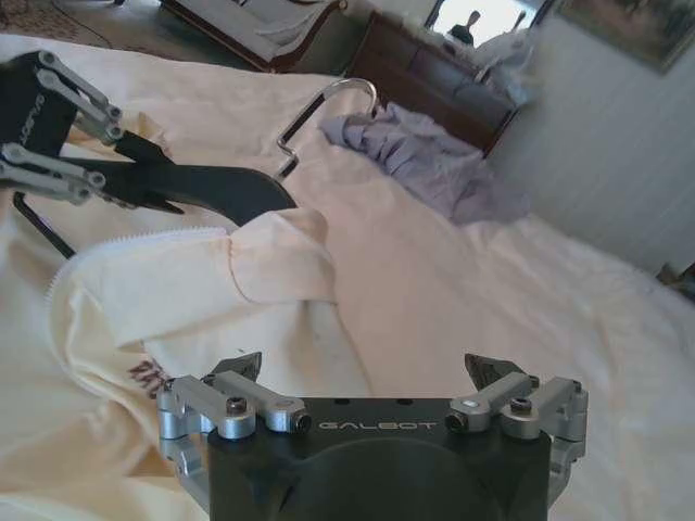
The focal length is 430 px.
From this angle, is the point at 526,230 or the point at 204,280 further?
the point at 526,230

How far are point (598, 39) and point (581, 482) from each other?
3158 millimetres

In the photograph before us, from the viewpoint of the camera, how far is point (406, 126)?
3.600 ft

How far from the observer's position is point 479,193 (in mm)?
1093

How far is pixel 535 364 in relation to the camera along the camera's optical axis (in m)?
0.589

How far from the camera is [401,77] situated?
2.841 m

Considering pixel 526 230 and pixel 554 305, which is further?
pixel 526 230

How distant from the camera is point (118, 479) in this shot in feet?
0.855

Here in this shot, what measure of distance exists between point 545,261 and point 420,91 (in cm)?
209.0

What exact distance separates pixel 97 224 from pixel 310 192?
0.365m

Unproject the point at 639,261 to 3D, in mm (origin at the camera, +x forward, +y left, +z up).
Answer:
(3014, -2121, 16)

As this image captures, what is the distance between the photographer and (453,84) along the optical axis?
2.717m

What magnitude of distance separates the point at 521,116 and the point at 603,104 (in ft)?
1.664

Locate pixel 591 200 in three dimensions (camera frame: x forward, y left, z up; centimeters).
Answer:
(303.4, -178.7, 45.3)

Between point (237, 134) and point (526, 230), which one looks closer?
point (237, 134)

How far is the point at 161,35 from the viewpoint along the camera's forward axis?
3.179 metres

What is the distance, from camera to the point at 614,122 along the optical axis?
9.277 feet
